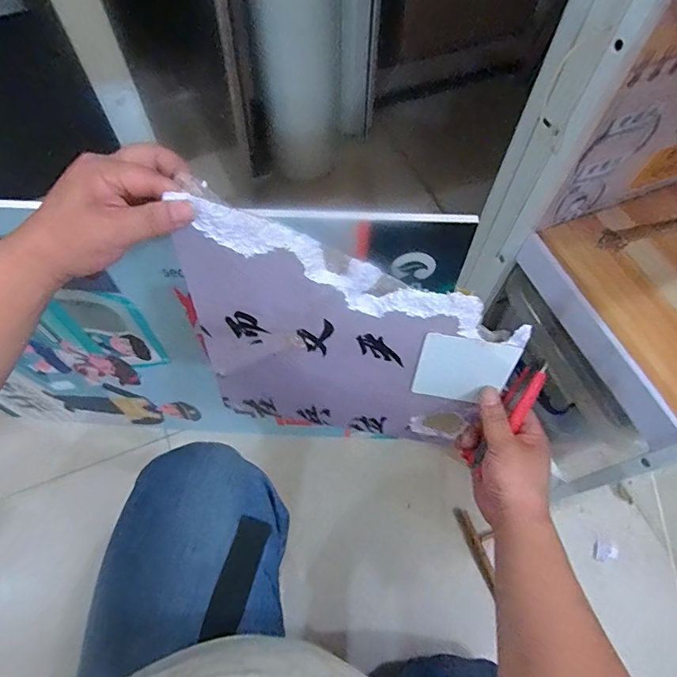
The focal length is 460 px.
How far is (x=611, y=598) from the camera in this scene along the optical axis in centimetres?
80.4

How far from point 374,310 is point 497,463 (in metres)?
0.188

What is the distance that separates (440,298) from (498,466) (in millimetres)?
172

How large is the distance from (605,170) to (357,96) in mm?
720

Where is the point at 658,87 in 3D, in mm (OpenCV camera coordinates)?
(346, -272, 494)

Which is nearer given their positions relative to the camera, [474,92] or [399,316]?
[399,316]

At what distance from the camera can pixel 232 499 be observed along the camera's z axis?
466mm

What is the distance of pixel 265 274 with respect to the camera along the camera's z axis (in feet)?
1.338

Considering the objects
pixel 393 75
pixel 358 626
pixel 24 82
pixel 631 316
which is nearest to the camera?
pixel 631 316

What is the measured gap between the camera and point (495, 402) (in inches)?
18.11

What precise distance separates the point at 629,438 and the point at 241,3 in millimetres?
1019

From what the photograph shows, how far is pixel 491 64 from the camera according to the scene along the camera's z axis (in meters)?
1.284

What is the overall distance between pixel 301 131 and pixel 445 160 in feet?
1.538

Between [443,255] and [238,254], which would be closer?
[238,254]

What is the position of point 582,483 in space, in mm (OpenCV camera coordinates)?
(364, 217, 682)

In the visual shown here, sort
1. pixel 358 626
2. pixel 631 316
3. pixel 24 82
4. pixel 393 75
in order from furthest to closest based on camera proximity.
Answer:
pixel 393 75, pixel 24 82, pixel 358 626, pixel 631 316

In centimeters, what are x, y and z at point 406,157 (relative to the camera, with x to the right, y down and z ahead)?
(20.2, -53.9, 136.2)

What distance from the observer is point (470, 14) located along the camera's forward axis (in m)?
1.240

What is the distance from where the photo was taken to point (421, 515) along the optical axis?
840mm

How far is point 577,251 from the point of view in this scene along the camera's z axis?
2.164ft

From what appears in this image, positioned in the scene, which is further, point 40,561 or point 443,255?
point 40,561

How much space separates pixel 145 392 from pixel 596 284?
717 millimetres

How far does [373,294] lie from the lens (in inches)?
16.35
